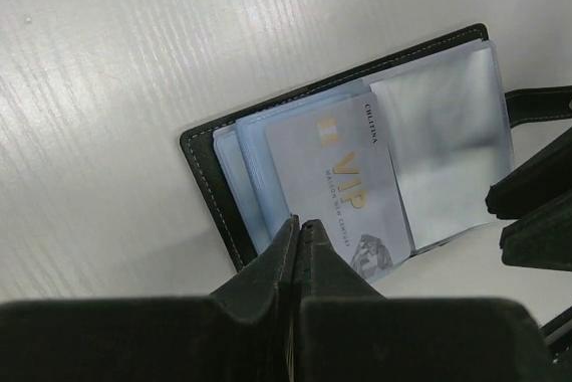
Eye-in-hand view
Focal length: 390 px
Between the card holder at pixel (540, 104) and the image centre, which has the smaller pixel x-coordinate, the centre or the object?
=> the centre
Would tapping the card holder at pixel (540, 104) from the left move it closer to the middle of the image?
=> no
